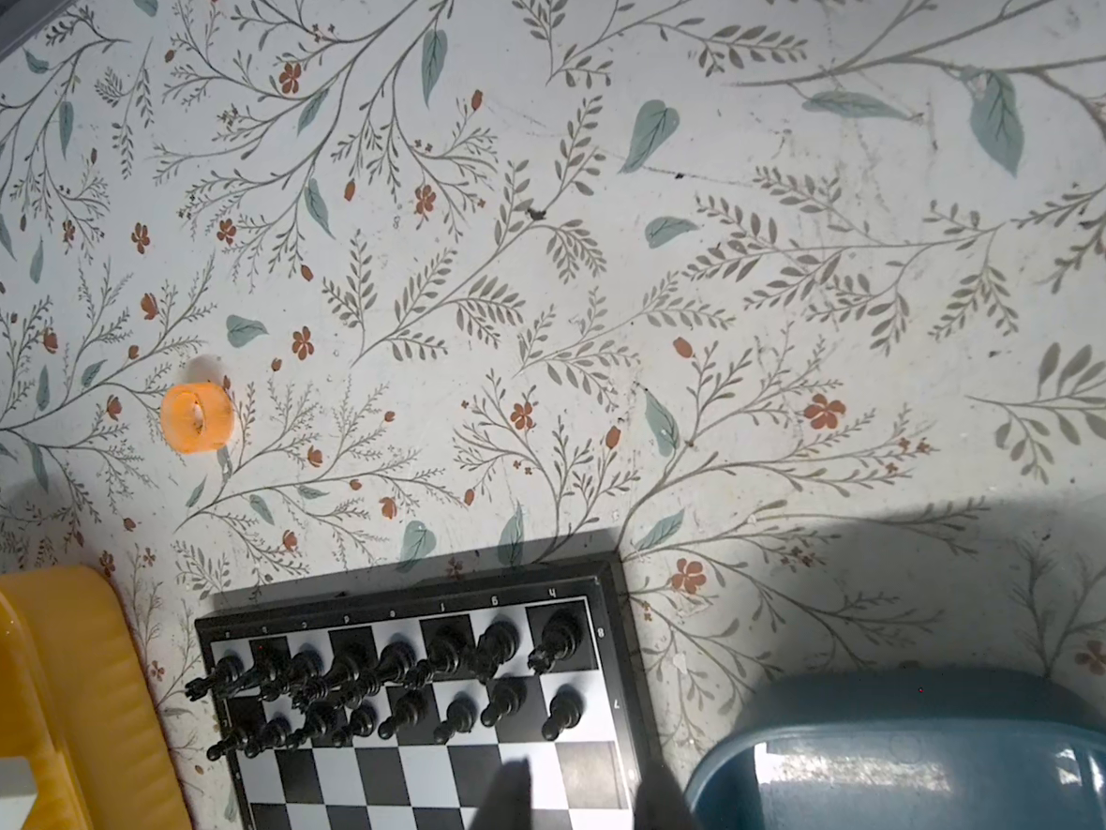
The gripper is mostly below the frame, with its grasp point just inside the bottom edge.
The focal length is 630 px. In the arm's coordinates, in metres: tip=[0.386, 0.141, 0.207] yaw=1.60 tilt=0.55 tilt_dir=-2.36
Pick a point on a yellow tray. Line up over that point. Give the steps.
Yellow tray: pixel (64, 707)
Going straight down, the gripper lands at: (753, 529)
Error right in the picture ≈ -0.395 m
Error up in the picture ≈ -0.122 m
Picture right, in the arm's axes = (cos(yaw), sin(yaw)) = (cos(1.60), sin(1.60)) = (-0.029, 1.000)
Picture up, in the arm's axes = (-sin(yaw), cos(yaw)) = (-1.000, -0.029)
Move = error right * picture right + error up * picture up = -0.395 * (-0.029, 1.000) + (-0.122) * (-1.000, -0.029) = (0.133, -0.391) m
Goal = tip + move = (0.386, 0.141) + (0.133, -0.391) = (0.519, -0.250) m
Distance to move = sqrt(0.133^2 + (-0.391)^2) = 0.413 m
Lined up to begin with (within 0.02 m)? 0.413 >= 0.02, so no
